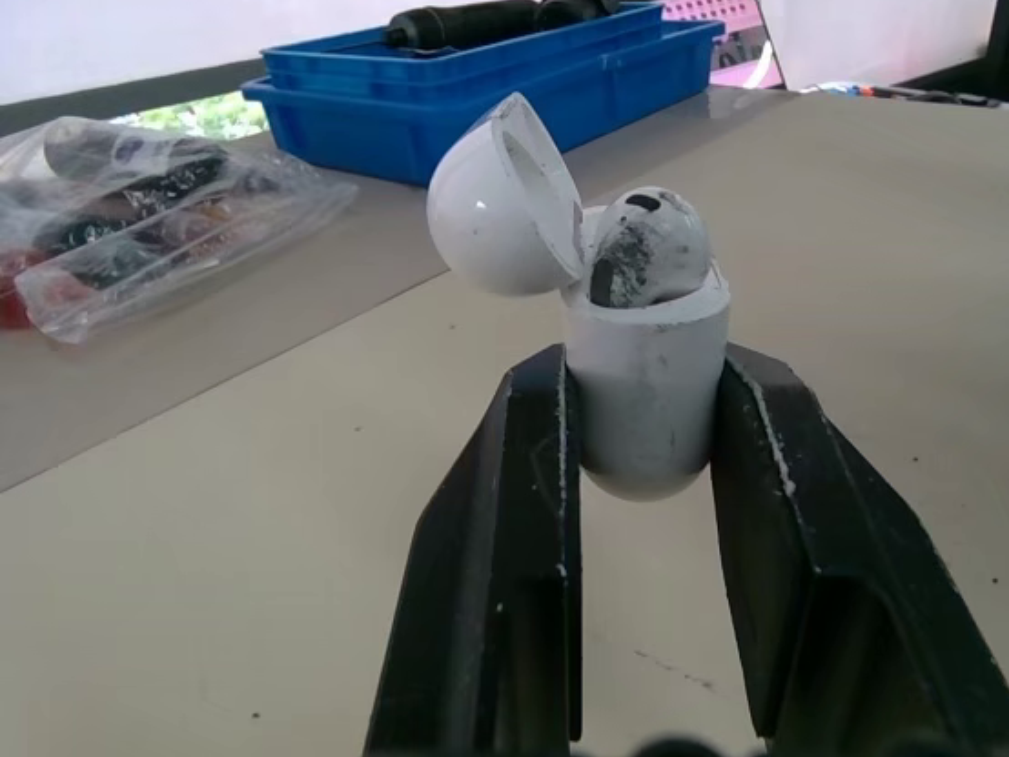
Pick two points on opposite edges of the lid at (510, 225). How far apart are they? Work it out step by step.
Physical size ≈ 1.9 cm
Endpoints: (466, 136), (544, 292)
Size in pixels = √((544 - 466)² + (292 - 136)²) = 174 px
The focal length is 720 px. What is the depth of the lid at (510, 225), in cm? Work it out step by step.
Depth = focal length · physical size / size in pixels = 720 · 1.9 / 174 = 7.9 cm
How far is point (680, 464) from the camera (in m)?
0.085
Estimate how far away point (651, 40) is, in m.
0.584
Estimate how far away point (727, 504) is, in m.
0.081
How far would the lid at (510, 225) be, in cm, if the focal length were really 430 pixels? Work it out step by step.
Depth = focal length · physical size / size in pixels = 430 · 1.9 / 174 = 4.7 cm
